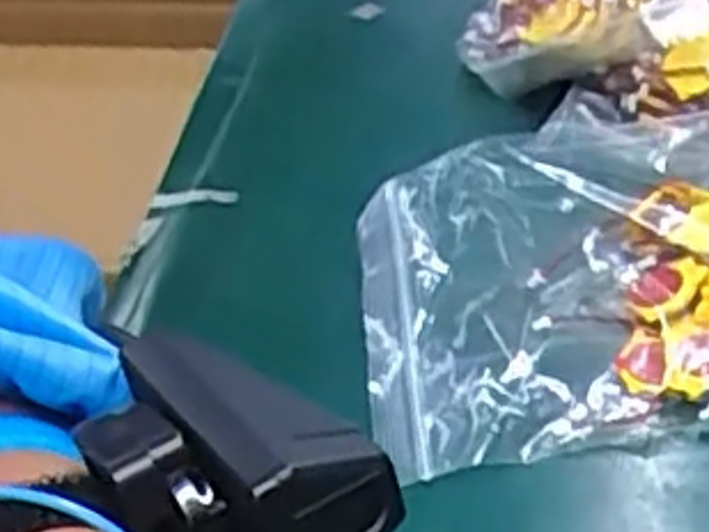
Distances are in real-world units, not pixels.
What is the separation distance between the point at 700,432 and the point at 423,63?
0.213 metres

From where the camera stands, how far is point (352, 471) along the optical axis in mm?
237

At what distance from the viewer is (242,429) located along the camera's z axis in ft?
0.811

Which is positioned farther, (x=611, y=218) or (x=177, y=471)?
(x=611, y=218)

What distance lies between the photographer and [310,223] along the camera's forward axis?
1.412 feet

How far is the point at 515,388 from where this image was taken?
0.348 metres

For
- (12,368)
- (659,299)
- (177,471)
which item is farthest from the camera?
(659,299)

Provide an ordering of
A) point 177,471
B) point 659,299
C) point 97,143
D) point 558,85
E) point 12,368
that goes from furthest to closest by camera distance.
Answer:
point 97,143 → point 558,85 → point 659,299 → point 12,368 → point 177,471

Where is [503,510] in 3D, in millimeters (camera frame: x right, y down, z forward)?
(39, 64, 328)

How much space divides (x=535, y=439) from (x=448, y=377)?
3.3cm

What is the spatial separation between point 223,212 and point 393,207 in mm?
68

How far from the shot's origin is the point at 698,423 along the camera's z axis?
338 millimetres

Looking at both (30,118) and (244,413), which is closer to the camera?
(244,413)

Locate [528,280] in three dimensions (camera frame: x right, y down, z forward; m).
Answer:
(0.053, 0.005, 0.387)

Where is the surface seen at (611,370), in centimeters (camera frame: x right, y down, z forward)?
(7.3, 2.9, 35.6)

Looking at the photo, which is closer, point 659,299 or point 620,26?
point 659,299

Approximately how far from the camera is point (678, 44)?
0.416 metres

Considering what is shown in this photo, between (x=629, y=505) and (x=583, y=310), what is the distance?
0.068 meters

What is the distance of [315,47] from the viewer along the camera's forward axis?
534 mm

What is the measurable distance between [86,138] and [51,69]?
0.048 meters

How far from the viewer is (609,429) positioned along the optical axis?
34.2 centimetres

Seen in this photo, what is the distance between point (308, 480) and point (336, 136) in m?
0.246

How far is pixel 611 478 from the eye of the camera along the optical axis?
1.090 ft
